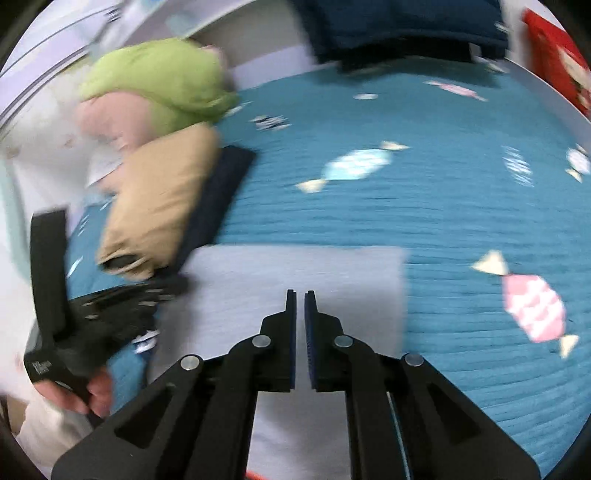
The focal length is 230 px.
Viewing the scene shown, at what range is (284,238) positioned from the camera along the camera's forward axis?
34.3 centimetres

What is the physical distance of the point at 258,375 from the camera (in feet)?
0.220

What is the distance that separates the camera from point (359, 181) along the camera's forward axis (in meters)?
0.359

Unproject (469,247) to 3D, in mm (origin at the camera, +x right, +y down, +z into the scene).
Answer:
(224, 8, 230)

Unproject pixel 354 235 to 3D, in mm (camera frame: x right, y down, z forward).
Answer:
(81, -9, 305)

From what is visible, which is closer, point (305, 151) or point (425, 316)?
point (425, 316)

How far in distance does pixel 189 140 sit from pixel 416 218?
393 mm

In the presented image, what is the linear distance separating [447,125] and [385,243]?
0.351m

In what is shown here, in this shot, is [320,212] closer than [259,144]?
Yes

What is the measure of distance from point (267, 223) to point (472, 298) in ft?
1.050

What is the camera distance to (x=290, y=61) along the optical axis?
71.3 centimetres

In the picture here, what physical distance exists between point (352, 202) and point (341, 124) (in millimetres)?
272

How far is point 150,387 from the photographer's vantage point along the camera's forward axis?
5.2 cm

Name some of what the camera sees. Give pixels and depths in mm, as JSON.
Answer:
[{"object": "grey folded garment", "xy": [258, 273], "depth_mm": 255}, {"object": "tan folded garment", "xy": [162, 192], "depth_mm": 318}]

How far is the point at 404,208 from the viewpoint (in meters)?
0.300

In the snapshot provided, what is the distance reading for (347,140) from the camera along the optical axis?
44.0 centimetres

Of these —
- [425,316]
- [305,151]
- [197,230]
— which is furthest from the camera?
[305,151]

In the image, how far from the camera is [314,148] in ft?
1.502
